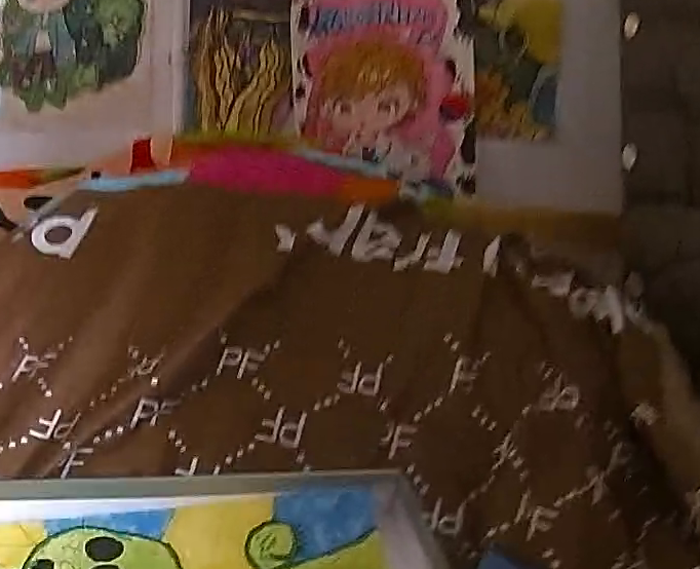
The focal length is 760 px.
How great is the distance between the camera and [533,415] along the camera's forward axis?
53.0 centimetres

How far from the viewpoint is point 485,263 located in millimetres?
653

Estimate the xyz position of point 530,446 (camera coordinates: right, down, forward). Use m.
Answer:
(0.127, 0.109, 0.510)

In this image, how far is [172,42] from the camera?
1060 millimetres

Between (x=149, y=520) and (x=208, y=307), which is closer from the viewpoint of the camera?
(x=149, y=520)

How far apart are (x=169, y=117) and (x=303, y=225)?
0.495m

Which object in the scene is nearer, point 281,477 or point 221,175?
point 281,477

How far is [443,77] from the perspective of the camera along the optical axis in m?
1.027

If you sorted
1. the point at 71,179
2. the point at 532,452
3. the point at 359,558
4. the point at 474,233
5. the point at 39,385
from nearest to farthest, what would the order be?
the point at 359,558, the point at 532,452, the point at 39,385, the point at 474,233, the point at 71,179

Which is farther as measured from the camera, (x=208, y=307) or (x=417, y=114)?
(x=417, y=114)

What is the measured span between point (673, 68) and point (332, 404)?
0.476 meters

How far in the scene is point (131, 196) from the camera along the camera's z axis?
2.385 ft

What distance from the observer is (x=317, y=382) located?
570 millimetres

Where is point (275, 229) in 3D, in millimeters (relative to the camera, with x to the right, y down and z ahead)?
(-66, -49, 682)

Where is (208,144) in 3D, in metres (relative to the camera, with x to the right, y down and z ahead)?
(-0.195, -0.200, 1.054)

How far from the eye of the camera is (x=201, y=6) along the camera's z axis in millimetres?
1047

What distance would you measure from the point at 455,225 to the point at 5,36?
31.63 inches

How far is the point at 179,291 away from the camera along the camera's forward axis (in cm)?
62.8

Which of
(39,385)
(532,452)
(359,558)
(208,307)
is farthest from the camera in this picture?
(208,307)

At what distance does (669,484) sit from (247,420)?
0.304 metres

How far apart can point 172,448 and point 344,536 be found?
142 millimetres

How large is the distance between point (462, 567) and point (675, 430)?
18.3 cm

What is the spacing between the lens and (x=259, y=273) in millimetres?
632
